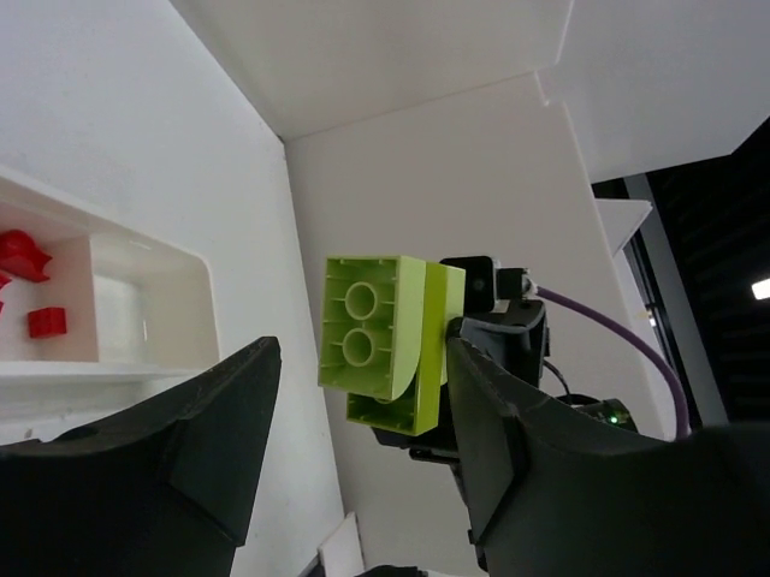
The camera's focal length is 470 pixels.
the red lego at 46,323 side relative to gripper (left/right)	Left
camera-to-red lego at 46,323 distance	27 cm
